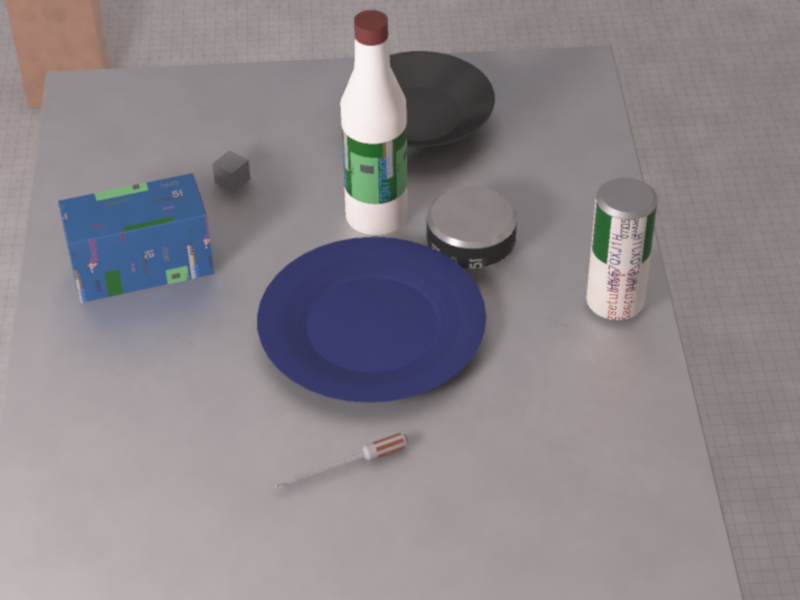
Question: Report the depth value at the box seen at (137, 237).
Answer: 1.56m

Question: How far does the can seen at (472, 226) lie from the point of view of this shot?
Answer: 1.61m

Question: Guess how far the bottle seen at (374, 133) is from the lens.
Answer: 1.56m

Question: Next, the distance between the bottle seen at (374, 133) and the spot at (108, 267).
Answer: 0.27m

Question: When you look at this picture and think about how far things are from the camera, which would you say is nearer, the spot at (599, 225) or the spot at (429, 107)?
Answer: the spot at (599, 225)

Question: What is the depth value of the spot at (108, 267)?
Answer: 1.57m

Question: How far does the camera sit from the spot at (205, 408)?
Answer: 1.50m

